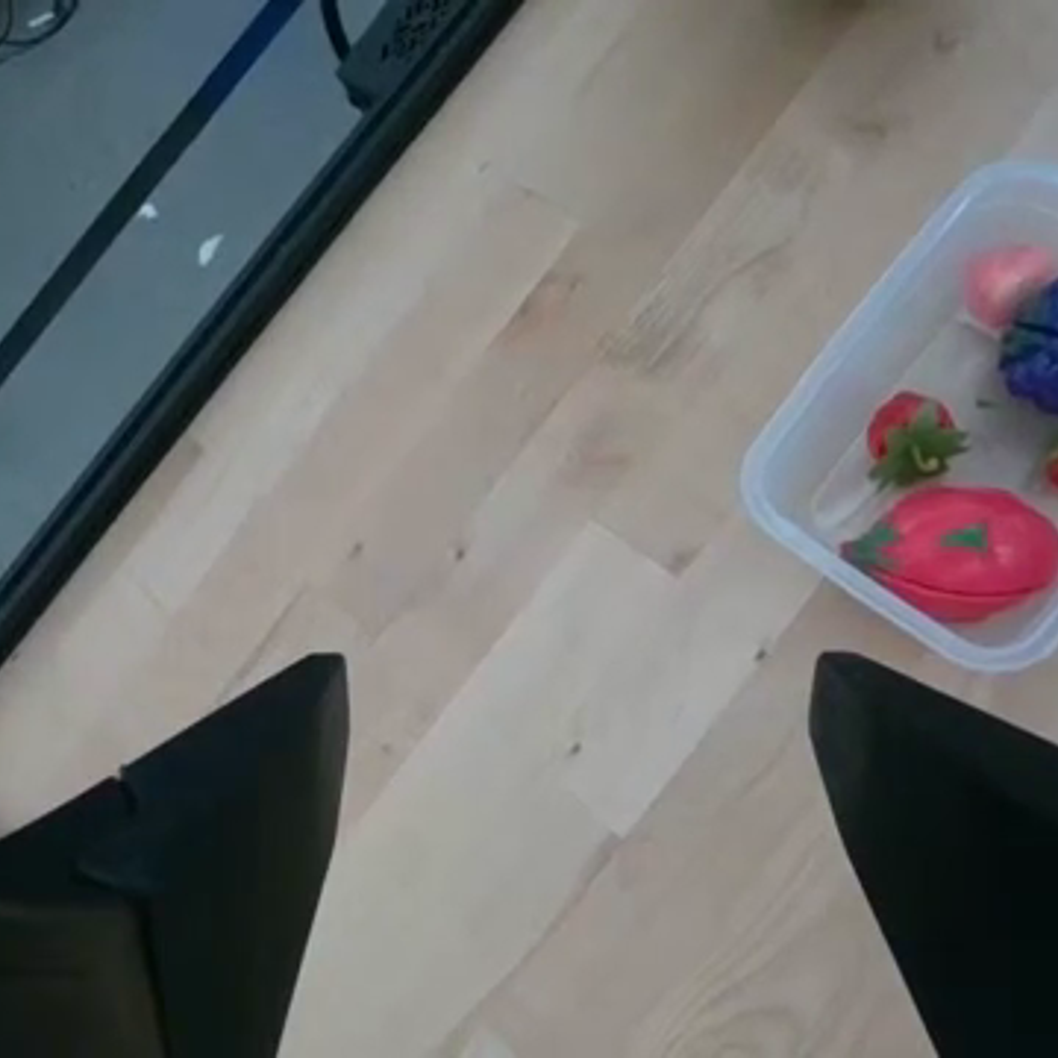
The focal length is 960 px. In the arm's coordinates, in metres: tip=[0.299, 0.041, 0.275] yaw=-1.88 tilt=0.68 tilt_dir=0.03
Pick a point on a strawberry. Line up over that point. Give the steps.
Strawberry: at (909, 439)
Spot straight below the gripper: (719, 782)
Error right in the image: about 0.080 m
Error up in the image: about 0.122 m
Image right, in the arm's axes = (cos(yaw), sin(yaw)) = (cos(-1.88), sin(-1.88)) = (-0.304, -0.953)
Image up, in the arm's axes = (-sin(yaw), cos(yaw)) = (0.953, -0.304)
Move = error right * image right + error up * image up = 0.080 * (-0.304, -0.953) + 0.122 * (0.953, -0.304) = (0.092, -0.113) m
Goal = tip + move = (0.299, 0.041) + (0.092, -0.113) = (0.391, -0.072) m
Distance to move = sqrt(0.092^2 + (-0.113)^2) = 0.146 m
Lined up before the move (within 0.02 m)? 0.146 >= 0.02, so no
